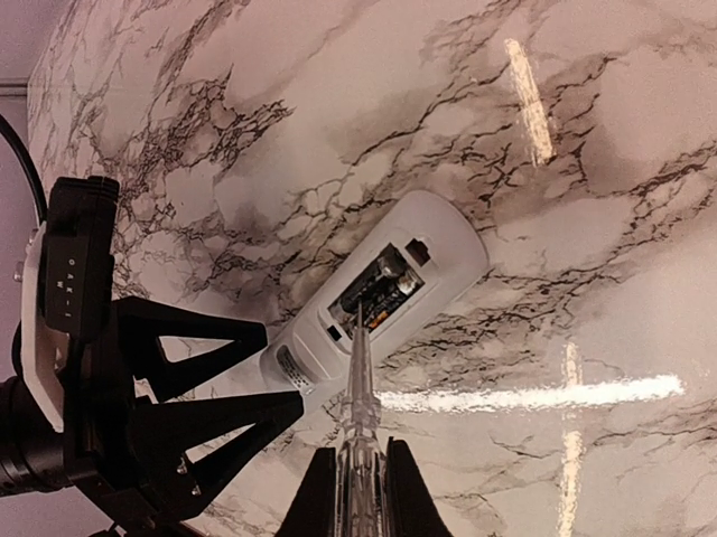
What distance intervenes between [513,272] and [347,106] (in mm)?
105

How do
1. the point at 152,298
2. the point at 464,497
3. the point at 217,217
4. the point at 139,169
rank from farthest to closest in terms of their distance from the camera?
1. the point at 152,298
2. the point at 139,169
3. the point at 217,217
4. the point at 464,497

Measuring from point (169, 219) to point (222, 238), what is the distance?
0.198 feet

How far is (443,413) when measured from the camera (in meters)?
0.176

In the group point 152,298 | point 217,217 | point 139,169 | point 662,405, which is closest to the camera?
point 662,405

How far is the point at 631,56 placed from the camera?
104mm

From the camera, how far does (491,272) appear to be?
15.2 centimetres

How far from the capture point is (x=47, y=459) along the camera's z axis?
116 mm

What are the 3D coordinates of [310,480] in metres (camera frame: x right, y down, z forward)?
(-0.008, 0.046, 0.074)

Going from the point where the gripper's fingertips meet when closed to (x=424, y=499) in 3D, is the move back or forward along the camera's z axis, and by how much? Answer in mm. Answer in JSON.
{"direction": "back", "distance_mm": 27}

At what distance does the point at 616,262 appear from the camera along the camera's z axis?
4.88 inches

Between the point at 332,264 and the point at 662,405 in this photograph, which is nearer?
the point at 662,405

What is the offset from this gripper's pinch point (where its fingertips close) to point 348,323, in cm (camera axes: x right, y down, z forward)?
(-0.3, -2.6, 7.4)

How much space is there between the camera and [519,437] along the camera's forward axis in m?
0.157

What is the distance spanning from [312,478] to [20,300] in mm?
681

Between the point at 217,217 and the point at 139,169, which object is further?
the point at 139,169

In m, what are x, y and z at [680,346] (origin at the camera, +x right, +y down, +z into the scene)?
(0.133, 0.032, 0.113)

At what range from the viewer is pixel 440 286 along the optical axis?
0.146m

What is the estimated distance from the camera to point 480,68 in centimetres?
13.6

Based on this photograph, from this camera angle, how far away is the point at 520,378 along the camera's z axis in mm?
153

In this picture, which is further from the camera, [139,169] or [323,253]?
[139,169]

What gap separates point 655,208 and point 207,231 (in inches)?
9.48

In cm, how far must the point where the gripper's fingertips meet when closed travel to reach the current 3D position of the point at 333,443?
13.6

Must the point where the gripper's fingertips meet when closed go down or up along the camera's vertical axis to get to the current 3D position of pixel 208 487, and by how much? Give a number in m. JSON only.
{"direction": "down", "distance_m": 0.049}

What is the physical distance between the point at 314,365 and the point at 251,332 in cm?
4.2

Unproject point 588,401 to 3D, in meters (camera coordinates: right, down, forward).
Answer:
(0.103, 0.058, 0.138)

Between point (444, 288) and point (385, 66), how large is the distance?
0.328 feet
